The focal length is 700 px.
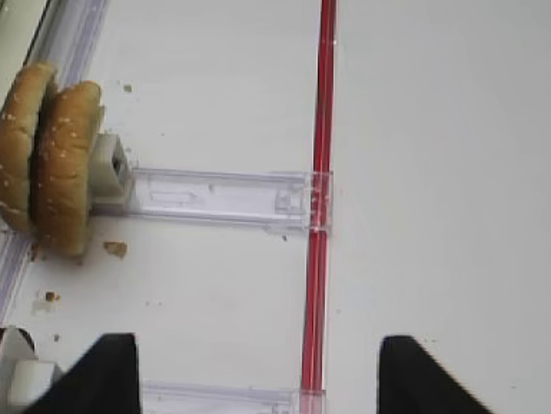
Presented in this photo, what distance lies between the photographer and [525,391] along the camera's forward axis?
344 mm

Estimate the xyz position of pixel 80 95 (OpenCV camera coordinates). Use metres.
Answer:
(-0.096, -0.055, 0.344)

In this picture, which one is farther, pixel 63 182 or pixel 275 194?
pixel 275 194

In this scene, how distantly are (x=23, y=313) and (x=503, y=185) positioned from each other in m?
0.276

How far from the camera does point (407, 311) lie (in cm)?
36.6

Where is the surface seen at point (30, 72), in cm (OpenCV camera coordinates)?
(-11.8, -6.5, 33.5)

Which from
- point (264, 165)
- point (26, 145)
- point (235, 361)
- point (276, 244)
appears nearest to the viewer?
point (26, 145)

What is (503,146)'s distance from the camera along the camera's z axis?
42.8 centimetres

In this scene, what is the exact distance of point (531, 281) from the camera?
1.236 ft

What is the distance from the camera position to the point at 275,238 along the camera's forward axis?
0.389 m

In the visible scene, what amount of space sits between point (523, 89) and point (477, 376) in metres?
0.200

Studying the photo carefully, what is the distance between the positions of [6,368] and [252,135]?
203mm

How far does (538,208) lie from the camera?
0.402m

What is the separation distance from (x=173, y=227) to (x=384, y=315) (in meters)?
0.125

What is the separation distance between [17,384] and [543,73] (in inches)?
14.42

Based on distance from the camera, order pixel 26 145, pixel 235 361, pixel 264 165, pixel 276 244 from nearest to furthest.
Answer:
pixel 26 145 → pixel 235 361 → pixel 276 244 → pixel 264 165

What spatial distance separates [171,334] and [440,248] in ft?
0.501

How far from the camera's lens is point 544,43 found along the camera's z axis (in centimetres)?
47.7

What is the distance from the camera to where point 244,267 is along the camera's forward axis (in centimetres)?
37.9

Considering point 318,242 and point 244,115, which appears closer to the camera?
point 318,242

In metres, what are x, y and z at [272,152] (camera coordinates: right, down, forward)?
(-0.002, -0.033, 0.422)

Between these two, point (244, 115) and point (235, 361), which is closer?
point (235, 361)

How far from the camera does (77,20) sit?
48.5 centimetres
